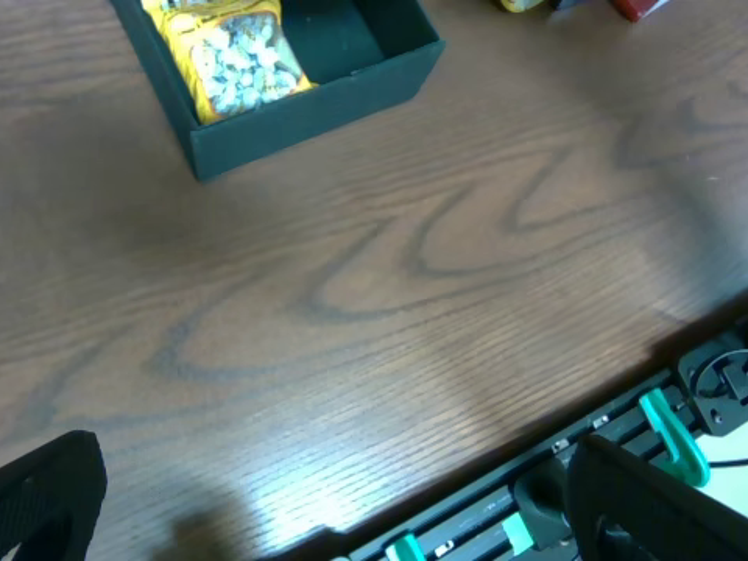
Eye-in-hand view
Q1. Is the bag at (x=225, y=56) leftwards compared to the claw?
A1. yes

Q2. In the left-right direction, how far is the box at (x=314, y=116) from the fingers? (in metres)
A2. left by 0.013 m

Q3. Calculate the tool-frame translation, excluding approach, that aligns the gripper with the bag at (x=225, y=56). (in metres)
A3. left by 0.081 m and up by 0.057 m

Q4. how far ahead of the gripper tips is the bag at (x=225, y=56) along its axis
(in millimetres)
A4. 353 mm

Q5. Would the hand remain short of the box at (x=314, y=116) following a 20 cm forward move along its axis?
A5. yes

